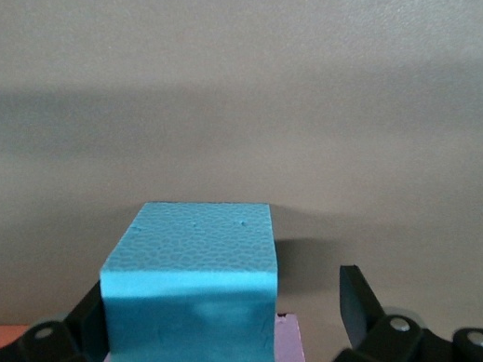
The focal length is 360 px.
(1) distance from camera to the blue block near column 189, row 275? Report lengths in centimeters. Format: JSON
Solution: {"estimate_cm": 11.7}
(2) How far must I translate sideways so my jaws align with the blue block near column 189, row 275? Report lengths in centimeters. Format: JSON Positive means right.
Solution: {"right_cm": -1.2}
